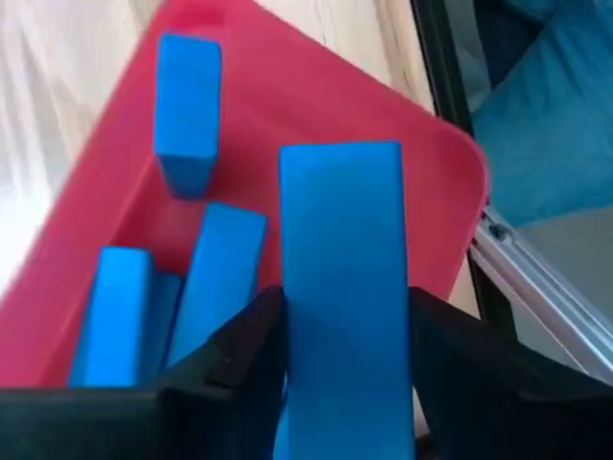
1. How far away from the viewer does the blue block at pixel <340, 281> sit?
0.093 metres.
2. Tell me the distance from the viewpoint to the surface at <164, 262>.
0.180 metres.
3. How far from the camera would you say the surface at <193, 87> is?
0.097 metres.
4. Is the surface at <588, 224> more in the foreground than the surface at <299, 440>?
No.
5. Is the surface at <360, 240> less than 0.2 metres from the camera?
Yes.
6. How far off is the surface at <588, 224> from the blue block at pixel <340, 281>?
1.213 metres.
